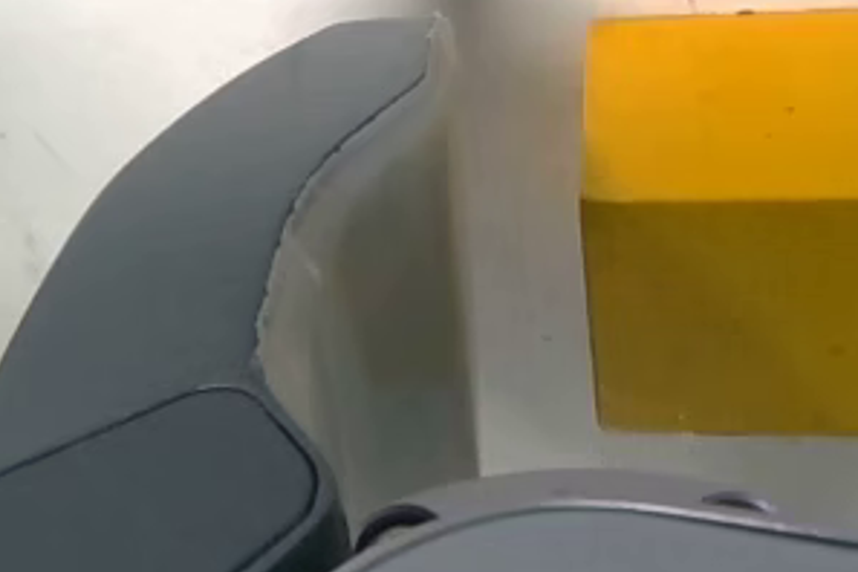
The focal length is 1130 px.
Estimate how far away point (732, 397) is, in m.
0.132
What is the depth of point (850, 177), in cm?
12.2
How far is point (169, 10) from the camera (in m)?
0.167
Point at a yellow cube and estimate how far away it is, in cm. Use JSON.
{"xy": [767, 186], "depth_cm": 12.1}
